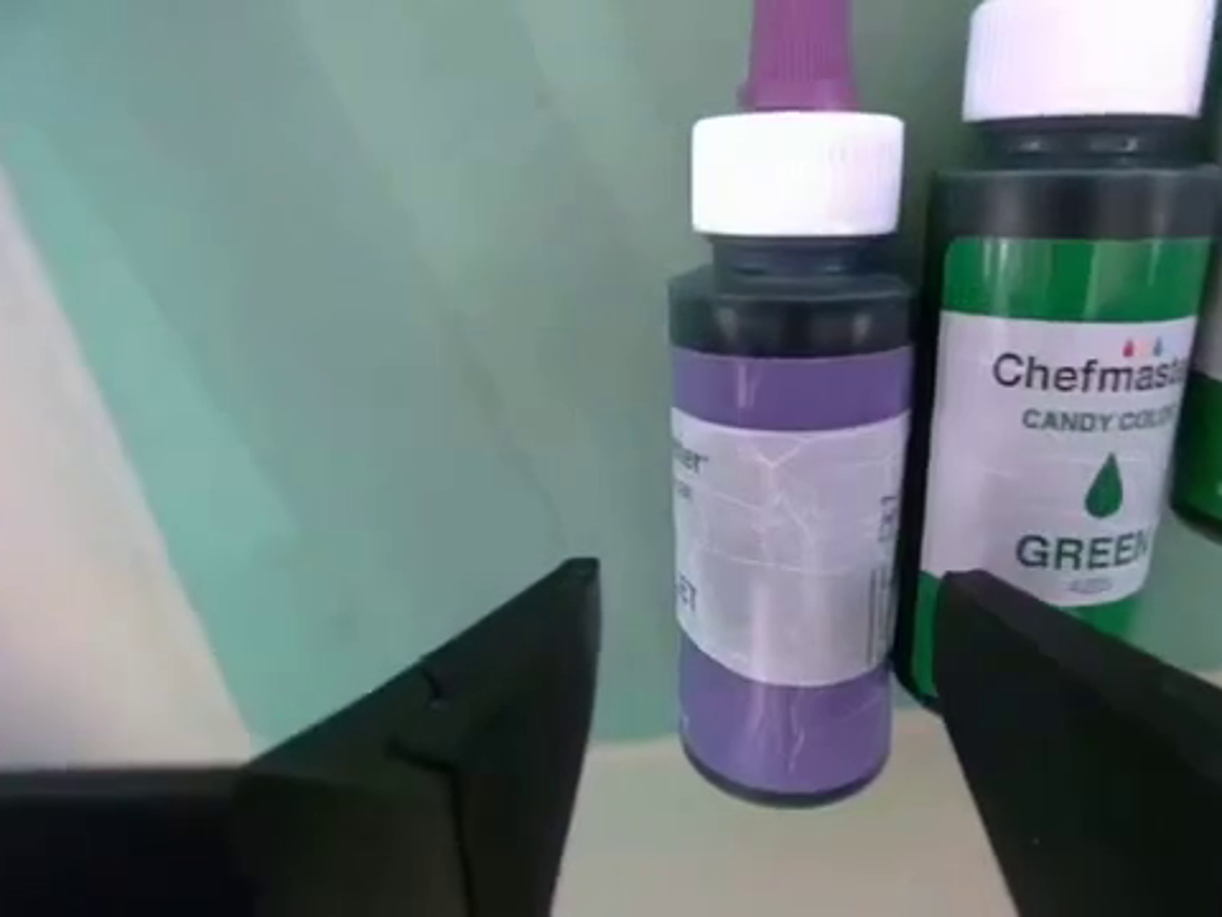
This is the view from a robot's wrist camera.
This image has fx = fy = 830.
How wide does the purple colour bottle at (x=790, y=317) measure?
31 millimeters
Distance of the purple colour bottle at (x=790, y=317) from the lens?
104 millimeters
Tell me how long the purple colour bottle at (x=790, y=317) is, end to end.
97 millimeters
